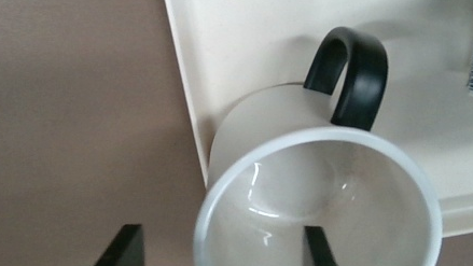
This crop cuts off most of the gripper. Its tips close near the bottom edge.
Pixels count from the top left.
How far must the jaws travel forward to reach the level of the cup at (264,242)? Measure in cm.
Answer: I'd say 6.0 centimetres.
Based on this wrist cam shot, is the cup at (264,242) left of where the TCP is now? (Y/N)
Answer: N
